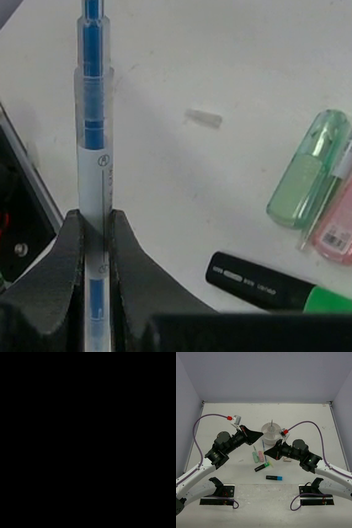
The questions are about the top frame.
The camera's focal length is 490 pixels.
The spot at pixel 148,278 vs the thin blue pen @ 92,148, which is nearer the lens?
spot at pixel 148,278

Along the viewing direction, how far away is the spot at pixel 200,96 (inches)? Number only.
16.5

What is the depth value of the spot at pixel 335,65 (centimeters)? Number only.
36.3

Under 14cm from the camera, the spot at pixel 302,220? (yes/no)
No.

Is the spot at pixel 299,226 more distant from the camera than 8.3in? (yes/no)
Yes.

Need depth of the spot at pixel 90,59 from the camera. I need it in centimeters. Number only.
11.7

